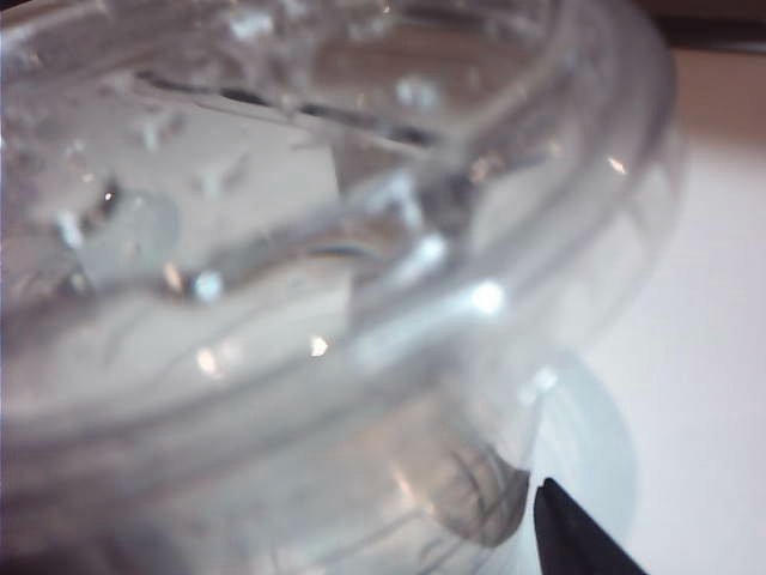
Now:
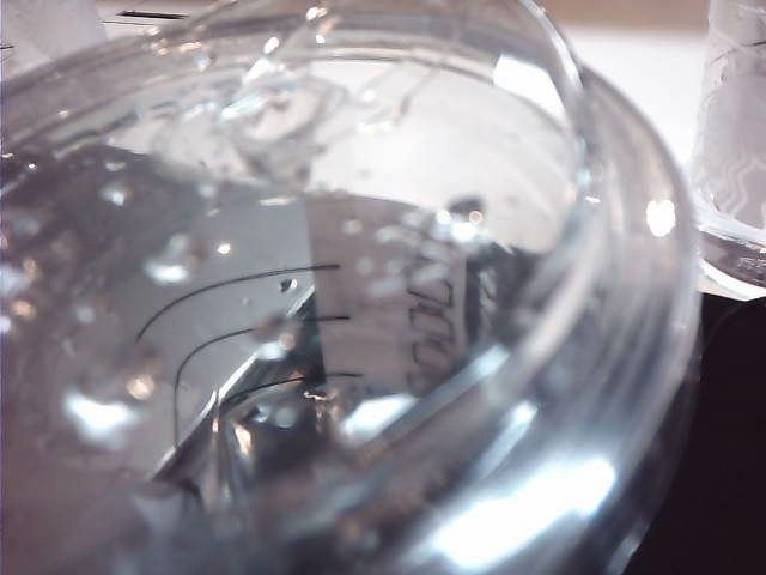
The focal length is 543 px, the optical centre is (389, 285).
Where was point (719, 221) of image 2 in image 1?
out of view
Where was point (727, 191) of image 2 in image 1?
out of view
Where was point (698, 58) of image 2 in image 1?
out of view
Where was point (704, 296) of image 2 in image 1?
out of view
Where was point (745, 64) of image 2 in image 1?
out of view
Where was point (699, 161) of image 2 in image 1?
out of view
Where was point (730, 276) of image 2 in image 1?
out of view
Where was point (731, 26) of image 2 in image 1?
out of view
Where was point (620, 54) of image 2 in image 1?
out of view
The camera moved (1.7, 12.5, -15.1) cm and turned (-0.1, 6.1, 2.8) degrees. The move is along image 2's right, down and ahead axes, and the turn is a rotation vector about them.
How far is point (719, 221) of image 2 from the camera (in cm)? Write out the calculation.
Same point in image 1: out of view, so can't triangulate
Depth by eye ≈ 18.5 cm
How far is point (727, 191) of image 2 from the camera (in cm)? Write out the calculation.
Same point in image 1: out of view, so can't triangulate
Depth by eye ≈ 17.5 cm
